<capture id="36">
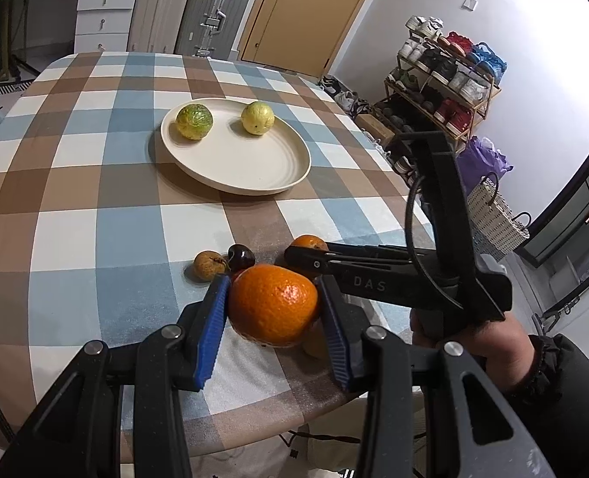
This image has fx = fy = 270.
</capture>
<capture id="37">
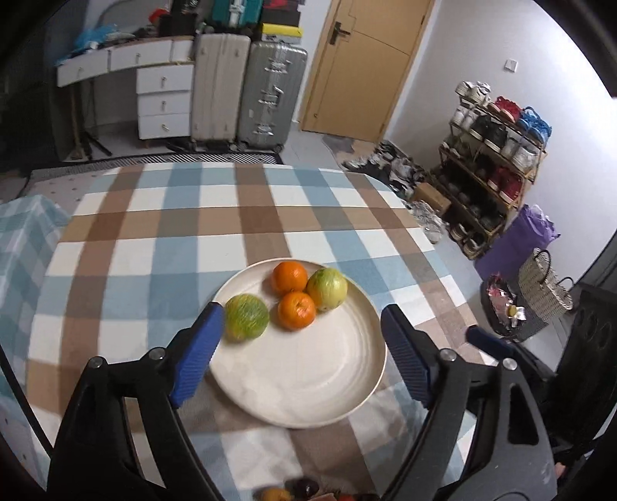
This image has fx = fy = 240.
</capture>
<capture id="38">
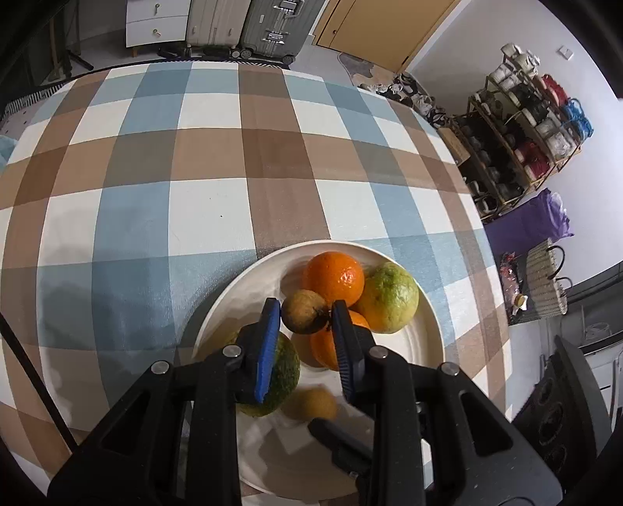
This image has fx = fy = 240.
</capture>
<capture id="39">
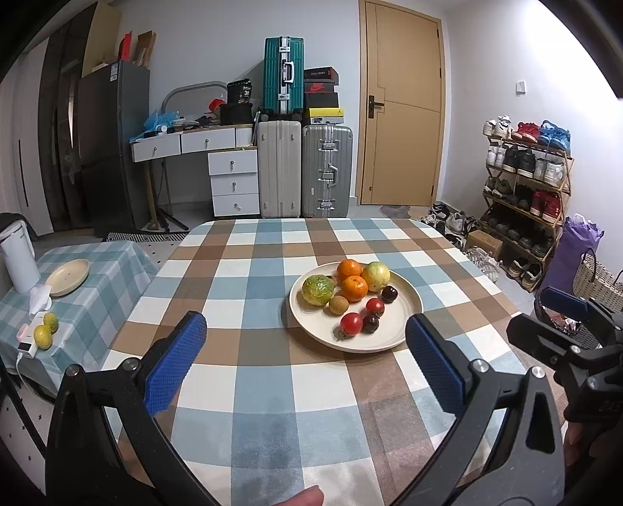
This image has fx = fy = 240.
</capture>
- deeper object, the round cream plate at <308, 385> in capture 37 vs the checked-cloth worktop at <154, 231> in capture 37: The checked-cloth worktop
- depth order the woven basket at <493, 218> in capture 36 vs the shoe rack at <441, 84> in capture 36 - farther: The shoe rack
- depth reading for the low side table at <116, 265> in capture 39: 68.9 cm
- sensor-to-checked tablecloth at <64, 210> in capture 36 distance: 20.5 cm
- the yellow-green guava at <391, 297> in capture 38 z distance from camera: 16.6 cm
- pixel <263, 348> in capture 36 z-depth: 21.8 cm
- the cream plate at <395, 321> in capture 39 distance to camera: 35.9 cm
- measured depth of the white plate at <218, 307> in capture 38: 14.5 cm
